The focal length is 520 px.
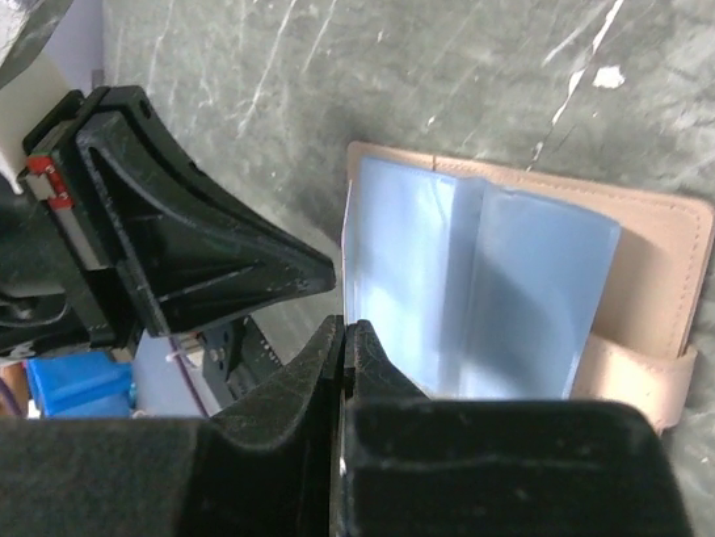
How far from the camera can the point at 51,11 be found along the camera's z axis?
0.159m

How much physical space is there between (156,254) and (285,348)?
15.1cm

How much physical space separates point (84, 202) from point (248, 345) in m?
0.227

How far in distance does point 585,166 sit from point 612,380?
0.067m

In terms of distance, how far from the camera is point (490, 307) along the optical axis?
0.187 m

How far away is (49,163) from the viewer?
0.169m

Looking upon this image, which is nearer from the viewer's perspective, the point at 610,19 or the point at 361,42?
the point at 610,19

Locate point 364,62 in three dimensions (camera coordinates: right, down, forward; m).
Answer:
(0.003, -0.093, 0.232)

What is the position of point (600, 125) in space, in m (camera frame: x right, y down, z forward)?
(0.074, -0.044, 0.155)

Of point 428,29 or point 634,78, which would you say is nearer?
point 634,78

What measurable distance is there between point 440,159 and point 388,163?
0.025 meters

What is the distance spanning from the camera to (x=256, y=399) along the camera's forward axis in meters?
0.087

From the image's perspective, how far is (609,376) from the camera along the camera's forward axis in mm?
155

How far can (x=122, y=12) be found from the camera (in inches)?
18.73

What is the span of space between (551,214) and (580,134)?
0.028 m

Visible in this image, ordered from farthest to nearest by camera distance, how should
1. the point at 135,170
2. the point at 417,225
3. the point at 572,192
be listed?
the point at 417,225 → the point at 135,170 → the point at 572,192

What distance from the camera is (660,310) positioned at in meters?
0.152

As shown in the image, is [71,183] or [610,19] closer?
[610,19]

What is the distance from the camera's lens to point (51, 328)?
34.7 cm

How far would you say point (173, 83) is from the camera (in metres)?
0.412

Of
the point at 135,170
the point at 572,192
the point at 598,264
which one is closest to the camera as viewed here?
the point at 598,264

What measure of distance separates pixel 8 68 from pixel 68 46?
1.541 feet

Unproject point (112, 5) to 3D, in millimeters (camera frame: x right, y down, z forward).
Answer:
(-236, -253, 495)
